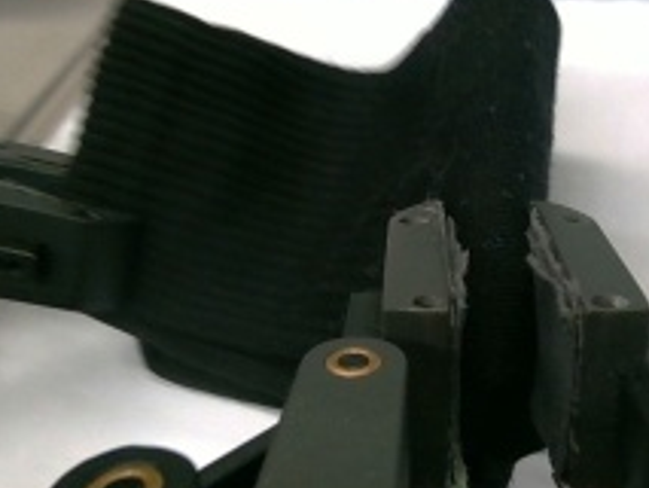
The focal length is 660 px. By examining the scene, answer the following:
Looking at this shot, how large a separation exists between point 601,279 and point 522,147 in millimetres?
32

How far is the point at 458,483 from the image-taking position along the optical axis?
0.086m

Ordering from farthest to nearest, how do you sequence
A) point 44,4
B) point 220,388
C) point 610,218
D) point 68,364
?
point 44,4
point 68,364
point 220,388
point 610,218

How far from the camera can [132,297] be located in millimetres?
160

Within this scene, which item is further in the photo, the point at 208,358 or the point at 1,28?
the point at 1,28

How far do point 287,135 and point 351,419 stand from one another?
0.099m

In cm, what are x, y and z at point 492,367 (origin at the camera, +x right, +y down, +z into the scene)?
(2.2, 1.6, 8.6)

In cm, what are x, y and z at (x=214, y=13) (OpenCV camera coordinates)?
(-4.3, -9.3, 27.4)

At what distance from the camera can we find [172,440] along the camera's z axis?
16.3 centimetres

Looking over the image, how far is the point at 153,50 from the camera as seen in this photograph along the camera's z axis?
14.5 centimetres

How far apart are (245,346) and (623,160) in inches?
3.87

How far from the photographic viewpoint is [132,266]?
6.09 inches

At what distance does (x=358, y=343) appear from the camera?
2.90 inches

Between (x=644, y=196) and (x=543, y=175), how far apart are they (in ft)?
0.174

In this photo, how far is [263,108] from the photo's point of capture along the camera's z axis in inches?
5.96

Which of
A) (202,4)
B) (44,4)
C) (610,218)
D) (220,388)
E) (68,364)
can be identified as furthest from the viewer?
(44,4)

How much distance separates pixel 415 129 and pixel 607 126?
6.3 centimetres

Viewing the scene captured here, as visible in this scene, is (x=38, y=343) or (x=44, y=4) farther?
(x=44, y=4)

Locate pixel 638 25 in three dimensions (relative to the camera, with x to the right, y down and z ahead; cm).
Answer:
(8.9, -6.2, 17.5)

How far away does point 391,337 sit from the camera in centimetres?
7.5

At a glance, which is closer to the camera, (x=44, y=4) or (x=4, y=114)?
(x=4, y=114)

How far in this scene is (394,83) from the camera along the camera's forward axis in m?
0.144

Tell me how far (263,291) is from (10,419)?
89 millimetres
